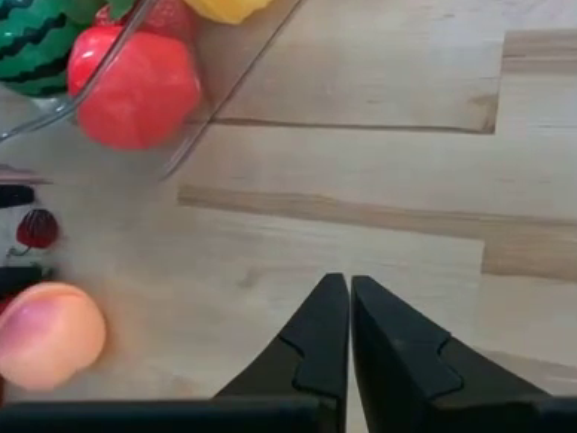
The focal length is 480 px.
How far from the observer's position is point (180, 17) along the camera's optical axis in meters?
0.235

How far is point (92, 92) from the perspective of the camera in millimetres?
217

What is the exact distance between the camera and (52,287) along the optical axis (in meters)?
0.263

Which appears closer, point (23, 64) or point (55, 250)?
point (23, 64)

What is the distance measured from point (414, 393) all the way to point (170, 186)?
0.723 feet

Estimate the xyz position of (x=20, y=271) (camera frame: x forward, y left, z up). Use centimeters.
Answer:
(28.0, 15.1, -3.1)

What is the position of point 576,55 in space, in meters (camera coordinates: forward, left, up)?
(0.184, -0.114, 0.063)

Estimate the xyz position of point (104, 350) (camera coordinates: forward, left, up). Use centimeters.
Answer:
(27.8, 10.3, -7.5)

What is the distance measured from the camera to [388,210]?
0.213 metres

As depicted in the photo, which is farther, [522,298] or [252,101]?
[252,101]

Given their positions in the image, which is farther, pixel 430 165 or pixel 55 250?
pixel 55 250

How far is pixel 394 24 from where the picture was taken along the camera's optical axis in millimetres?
217

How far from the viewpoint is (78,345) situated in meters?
0.250

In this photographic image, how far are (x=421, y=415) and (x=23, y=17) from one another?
10.49 inches

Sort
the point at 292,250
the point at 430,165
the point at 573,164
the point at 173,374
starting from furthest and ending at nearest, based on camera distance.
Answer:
the point at 173,374, the point at 292,250, the point at 430,165, the point at 573,164

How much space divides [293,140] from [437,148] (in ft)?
0.226

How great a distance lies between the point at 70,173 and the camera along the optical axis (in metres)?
0.297

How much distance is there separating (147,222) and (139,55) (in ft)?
0.302

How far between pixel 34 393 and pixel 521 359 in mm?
272

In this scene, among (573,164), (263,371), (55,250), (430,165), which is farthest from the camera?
(55,250)

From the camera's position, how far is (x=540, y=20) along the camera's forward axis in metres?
0.190

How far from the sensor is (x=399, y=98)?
214 mm
